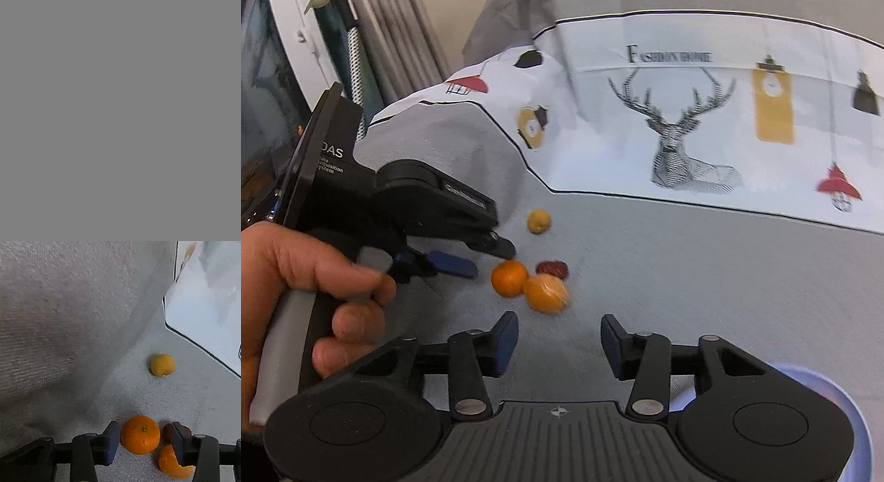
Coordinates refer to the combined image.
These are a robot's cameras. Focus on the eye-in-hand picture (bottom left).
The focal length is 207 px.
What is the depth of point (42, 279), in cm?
7.3
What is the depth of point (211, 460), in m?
0.08
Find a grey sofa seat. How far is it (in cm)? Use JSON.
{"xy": [222, 413], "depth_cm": 26.8}
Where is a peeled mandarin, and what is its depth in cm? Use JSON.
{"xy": [170, 464], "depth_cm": 18.8}
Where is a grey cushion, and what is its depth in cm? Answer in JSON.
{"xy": [27, 301], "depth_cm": 6.9}
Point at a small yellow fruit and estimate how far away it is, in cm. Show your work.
Pixel: (162, 365)
Opposite edges: (150, 365), (174, 364)
Size in the image = √((174 - 150)² + (365 - 364)²) = 24 px
Real size ≈ 2.9 cm
Distance = focal length × real size / size in the image = 207 × 2.9 / 24 = 25.0 cm
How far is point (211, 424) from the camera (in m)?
0.26
